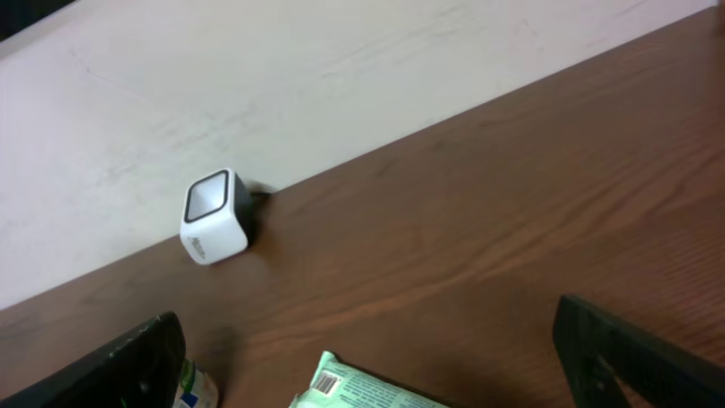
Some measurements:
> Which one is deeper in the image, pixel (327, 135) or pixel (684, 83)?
Pixel (327, 135)
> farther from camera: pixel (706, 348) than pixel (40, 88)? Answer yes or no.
No
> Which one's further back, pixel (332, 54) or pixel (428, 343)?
Pixel (332, 54)
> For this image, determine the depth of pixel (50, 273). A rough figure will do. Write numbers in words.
Seventy-two centimetres
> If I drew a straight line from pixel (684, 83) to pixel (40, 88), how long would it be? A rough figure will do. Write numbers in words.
Eighty-four centimetres
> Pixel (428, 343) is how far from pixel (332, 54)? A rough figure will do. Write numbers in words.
Forty-two centimetres
